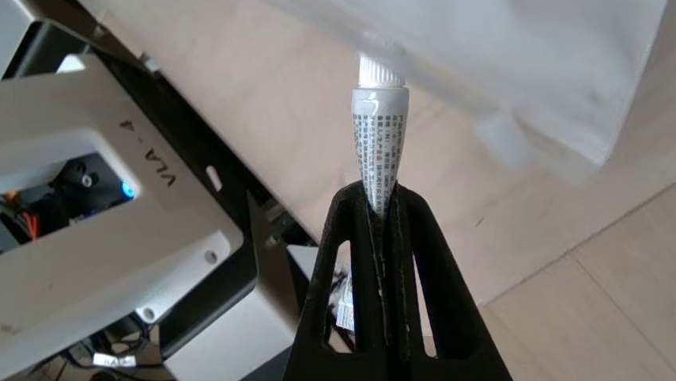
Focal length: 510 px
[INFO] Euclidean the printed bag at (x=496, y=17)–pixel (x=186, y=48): 0.128 m
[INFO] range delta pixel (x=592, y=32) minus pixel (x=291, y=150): -0.058 m
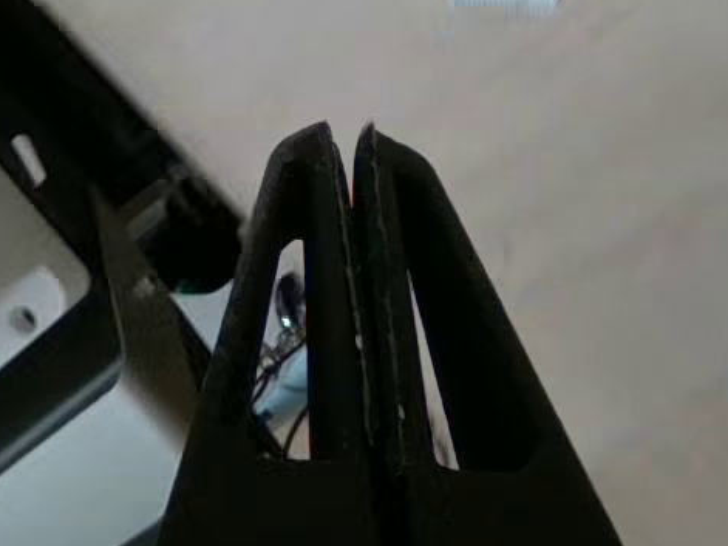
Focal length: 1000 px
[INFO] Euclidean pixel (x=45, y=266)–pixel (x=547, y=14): 0.248 m
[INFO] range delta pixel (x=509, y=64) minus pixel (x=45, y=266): -0.185 m
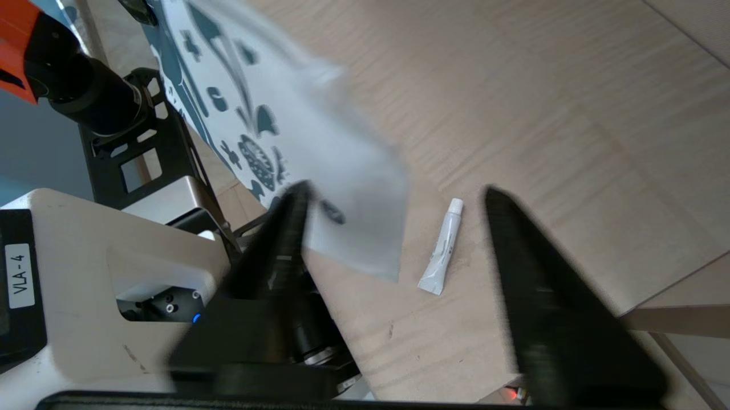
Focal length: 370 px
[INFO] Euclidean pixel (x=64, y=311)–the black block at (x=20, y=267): 0.035 m
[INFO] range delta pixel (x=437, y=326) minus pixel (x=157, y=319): -0.195 m
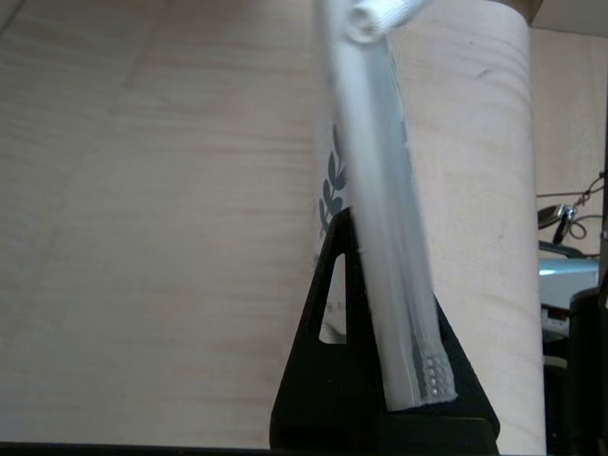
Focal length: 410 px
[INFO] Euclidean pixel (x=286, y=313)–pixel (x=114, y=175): 0.131 m
